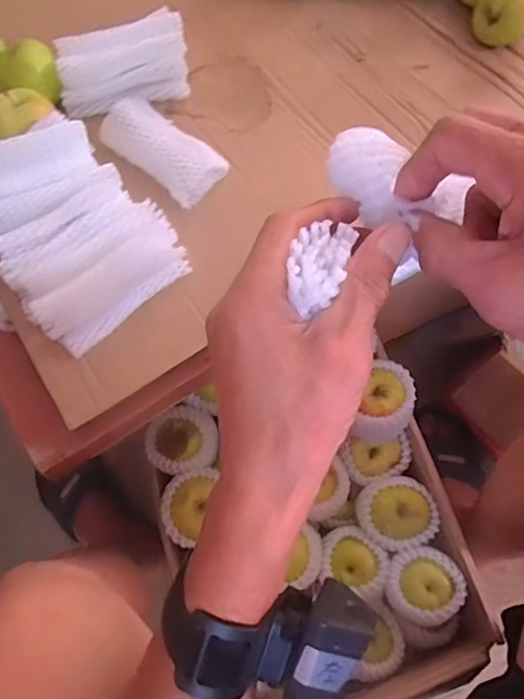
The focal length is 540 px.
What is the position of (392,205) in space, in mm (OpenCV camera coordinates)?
(63, -69, 258)

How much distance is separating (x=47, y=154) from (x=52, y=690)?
41.0cm

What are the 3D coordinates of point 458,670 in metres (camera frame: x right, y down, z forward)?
(0.211, 0.345, 0.580)

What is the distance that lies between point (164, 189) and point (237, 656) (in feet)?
1.305

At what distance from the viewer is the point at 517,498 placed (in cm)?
47.4

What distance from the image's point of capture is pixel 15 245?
1.494 ft

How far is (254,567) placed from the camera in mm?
233

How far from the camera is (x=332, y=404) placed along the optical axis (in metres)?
0.227

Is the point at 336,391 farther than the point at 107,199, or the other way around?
the point at 107,199

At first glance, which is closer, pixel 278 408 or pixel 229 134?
pixel 278 408

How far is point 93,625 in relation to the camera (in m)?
0.321

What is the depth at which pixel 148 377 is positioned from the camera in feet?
1.506

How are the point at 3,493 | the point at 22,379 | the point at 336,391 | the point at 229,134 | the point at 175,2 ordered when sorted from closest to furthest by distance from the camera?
the point at 336,391
the point at 22,379
the point at 229,134
the point at 175,2
the point at 3,493

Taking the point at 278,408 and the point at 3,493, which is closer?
the point at 278,408

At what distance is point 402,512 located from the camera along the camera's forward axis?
0.570m

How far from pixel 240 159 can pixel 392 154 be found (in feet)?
0.920

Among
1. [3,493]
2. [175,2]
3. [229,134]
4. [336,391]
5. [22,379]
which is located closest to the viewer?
[336,391]

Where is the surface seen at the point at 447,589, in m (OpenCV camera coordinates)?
(0.185, 0.240, 0.539)

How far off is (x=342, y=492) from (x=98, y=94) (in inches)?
18.86

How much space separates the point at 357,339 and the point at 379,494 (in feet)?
1.281

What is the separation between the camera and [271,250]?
248mm

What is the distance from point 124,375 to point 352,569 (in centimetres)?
31.4

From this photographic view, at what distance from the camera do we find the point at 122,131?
515mm
